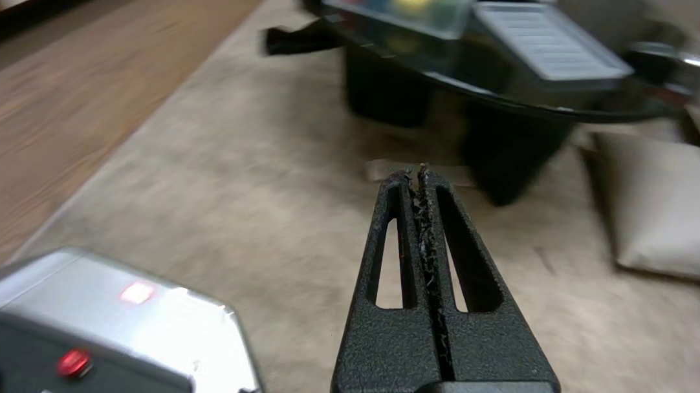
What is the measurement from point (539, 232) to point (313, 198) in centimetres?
55.6

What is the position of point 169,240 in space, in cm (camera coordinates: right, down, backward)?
(-36.2, 8.9, -86.1)

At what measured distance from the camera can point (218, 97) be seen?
1203 mm

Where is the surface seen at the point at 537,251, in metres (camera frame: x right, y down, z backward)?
(0.439, 0.130, -0.954)

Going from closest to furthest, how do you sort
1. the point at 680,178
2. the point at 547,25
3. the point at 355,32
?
the point at 355,32 → the point at 547,25 → the point at 680,178

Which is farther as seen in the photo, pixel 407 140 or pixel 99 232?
pixel 407 140

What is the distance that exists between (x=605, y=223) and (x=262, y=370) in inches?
35.72

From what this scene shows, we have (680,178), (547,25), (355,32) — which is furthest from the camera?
(680,178)

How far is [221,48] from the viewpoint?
4.525 feet

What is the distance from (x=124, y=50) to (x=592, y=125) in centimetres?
150.2

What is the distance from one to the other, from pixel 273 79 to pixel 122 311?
0.94 meters

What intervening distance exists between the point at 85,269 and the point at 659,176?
1208 mm

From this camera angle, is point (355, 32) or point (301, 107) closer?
point (355, 32)

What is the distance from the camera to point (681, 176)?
0.99m

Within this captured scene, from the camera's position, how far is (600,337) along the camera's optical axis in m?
0.82

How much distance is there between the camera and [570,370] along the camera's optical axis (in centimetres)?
76.9

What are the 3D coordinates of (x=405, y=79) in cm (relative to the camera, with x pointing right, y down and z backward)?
(14.7, -31.0, -110.1)

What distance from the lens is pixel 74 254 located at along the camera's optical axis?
541 mm

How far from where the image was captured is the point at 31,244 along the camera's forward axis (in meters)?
0.82

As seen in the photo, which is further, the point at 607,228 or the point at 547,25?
the point at 607,228

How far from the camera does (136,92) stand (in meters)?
1.17

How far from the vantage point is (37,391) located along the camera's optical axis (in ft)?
1.44

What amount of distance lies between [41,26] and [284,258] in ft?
3.73
